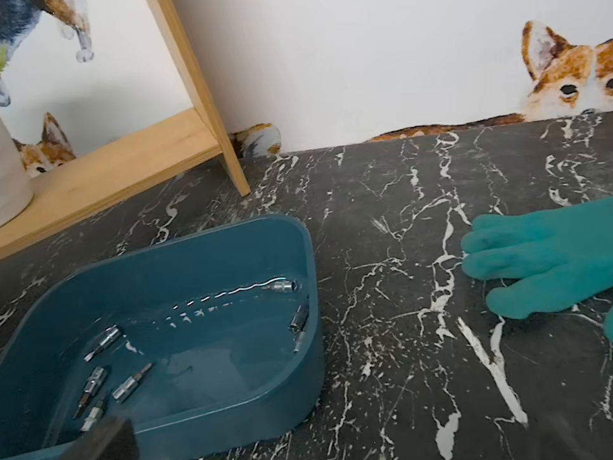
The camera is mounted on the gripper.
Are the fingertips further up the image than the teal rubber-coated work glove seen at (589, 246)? No.
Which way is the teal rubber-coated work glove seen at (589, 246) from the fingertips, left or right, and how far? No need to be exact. To line the gripper up with the teal rubber-coated work glove, it needs to move 0.19 m right.
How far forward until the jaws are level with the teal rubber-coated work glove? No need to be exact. The forward offset of the teal rubber-coated work glove from the gripper's fingertips along the tool axis is 0.21 m.
